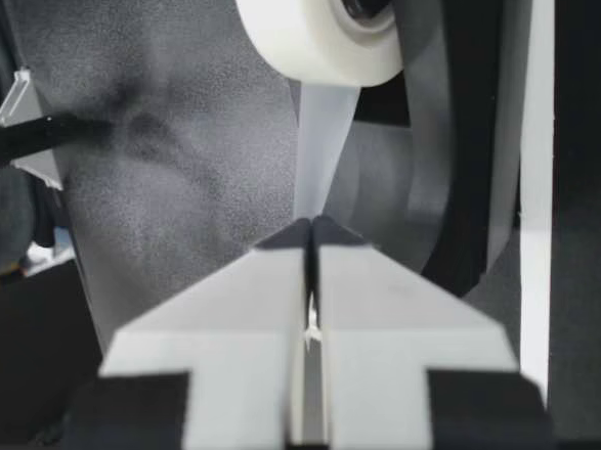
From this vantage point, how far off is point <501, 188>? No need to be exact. Close to 18 centimetres.
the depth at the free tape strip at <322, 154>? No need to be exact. The depth is 16 centimetres.
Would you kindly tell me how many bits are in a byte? Eight bits
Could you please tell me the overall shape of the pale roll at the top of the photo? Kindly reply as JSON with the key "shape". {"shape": "ring"}
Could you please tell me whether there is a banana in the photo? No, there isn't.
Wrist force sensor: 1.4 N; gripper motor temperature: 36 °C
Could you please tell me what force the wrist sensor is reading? The wrist force sensor reads 1.4 N.
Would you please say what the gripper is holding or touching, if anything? The end of a translucent strip
